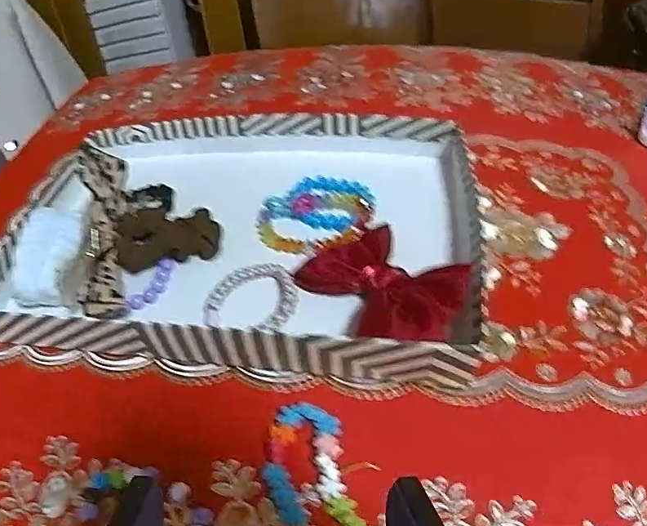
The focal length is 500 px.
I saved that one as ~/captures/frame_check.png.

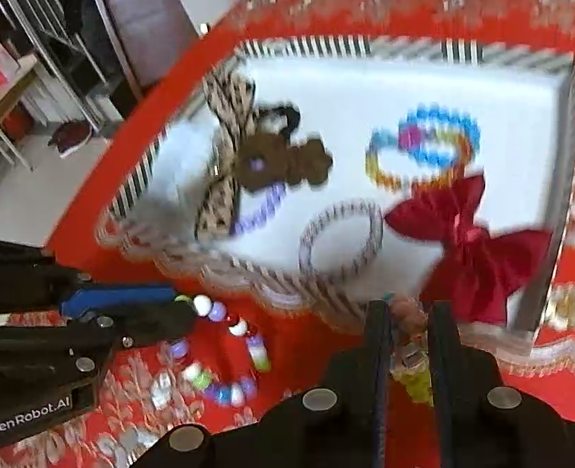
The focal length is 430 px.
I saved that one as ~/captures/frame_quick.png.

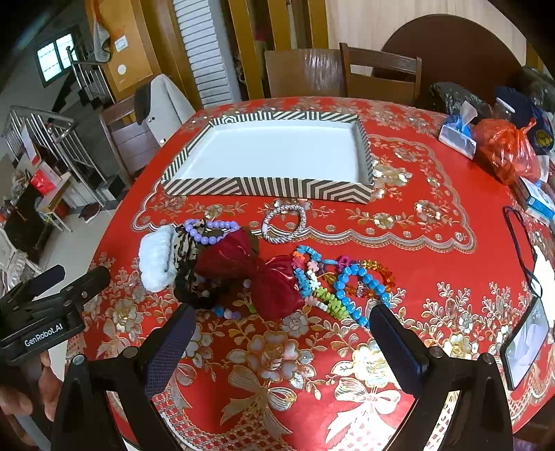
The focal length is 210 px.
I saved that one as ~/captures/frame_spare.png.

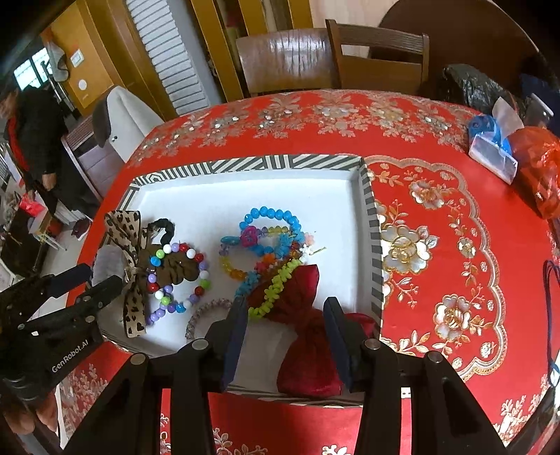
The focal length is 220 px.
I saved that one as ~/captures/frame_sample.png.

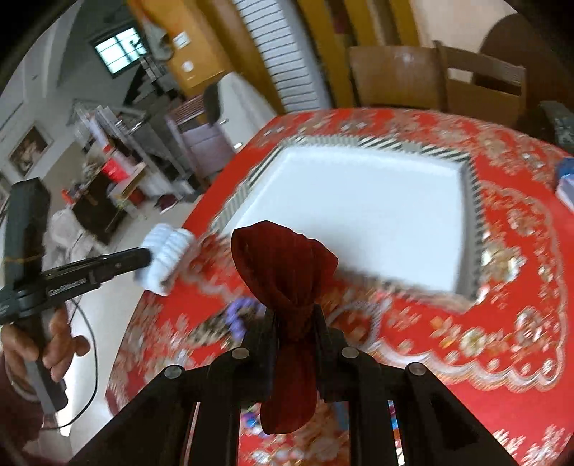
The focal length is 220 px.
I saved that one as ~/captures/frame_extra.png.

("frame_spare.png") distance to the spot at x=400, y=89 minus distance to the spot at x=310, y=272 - 0.44m
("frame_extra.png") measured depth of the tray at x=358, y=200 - 0.28m
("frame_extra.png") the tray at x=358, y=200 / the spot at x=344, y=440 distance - 0.28m
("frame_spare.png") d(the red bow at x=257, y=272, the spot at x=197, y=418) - 0.17m
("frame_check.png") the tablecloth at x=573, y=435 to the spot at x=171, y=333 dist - 0.22m
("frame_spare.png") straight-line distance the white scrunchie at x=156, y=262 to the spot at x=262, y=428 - 0.20m
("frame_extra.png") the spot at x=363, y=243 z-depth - 0.24m
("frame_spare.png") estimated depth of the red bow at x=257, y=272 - 0.21m
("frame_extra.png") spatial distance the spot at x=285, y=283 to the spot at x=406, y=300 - 0.14m
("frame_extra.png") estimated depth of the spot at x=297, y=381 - 0.10m
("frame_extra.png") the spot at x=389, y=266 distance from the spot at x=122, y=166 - 2.75m
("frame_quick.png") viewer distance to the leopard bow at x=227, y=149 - 0.33m
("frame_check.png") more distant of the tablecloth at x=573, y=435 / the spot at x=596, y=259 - The spot at x=596, y=259
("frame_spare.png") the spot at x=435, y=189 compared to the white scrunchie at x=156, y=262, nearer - The white scrunchie at x=156, y=262
